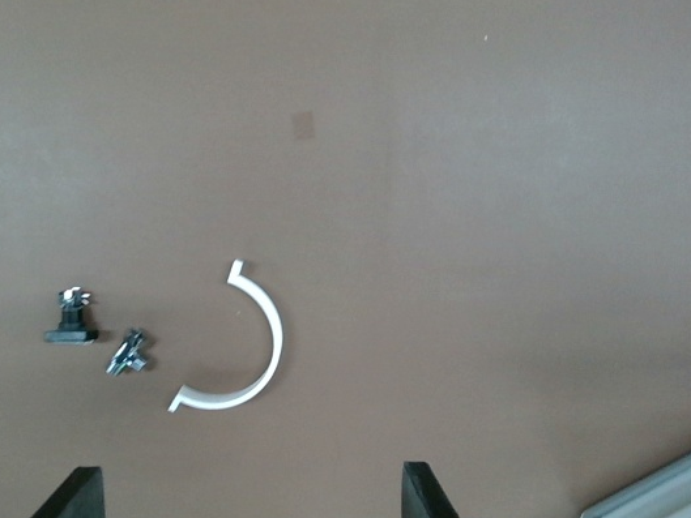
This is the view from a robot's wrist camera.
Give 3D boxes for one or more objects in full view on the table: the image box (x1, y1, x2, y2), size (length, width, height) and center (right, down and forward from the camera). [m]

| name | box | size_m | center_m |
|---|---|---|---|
| black metal connector | [44, 287, 99, 344] | [0.063, 0.055, 0.023] | [-0.315, 0.064, 0.555] |

